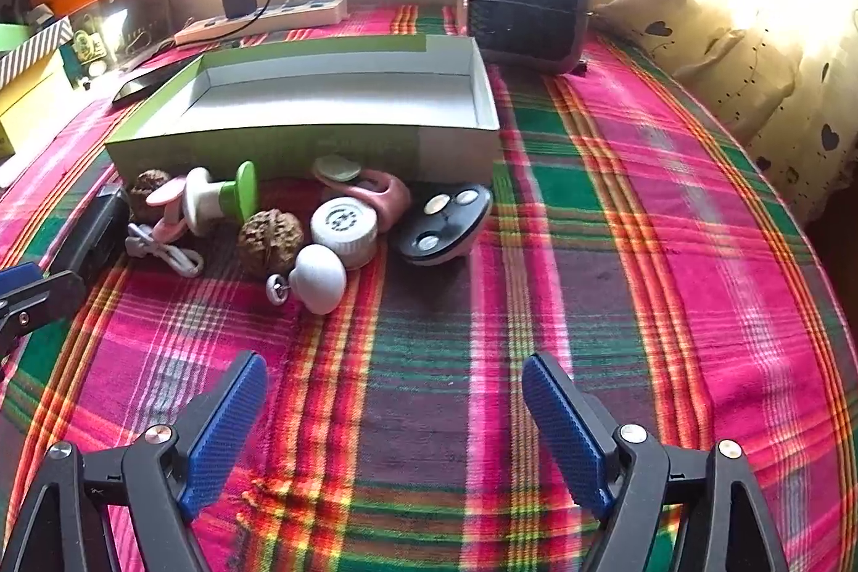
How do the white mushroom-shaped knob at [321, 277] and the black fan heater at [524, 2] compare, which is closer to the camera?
the white mushroom-shaped knob

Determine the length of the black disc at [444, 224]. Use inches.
~2 inches

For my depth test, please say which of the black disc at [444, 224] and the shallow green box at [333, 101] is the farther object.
the shallow green box

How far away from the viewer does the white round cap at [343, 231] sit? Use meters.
~0.15 meters

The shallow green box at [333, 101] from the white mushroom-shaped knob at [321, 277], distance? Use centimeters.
~17 centimeters

